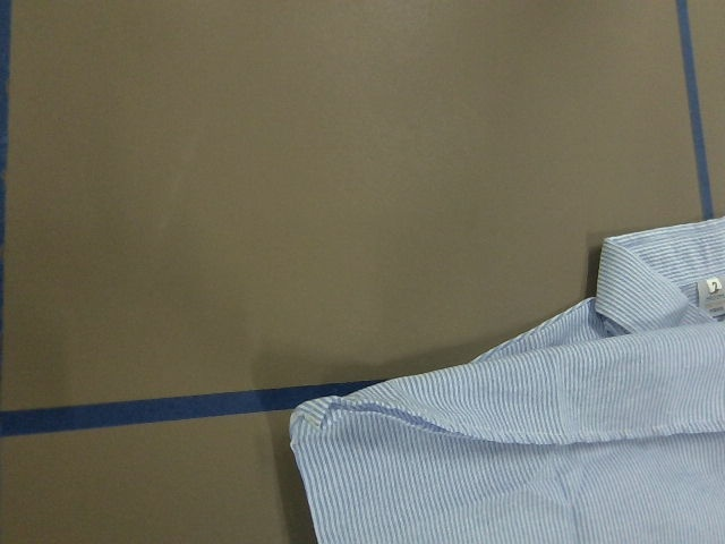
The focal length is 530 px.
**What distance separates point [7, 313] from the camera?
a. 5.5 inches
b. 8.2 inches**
b

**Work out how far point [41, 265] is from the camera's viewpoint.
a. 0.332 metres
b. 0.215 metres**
b

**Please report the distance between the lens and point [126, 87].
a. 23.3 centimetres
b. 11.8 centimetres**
a

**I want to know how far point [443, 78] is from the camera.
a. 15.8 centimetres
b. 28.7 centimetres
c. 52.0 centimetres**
b

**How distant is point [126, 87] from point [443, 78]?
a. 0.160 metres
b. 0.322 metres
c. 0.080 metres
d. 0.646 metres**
a

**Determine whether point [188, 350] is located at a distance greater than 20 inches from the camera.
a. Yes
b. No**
b

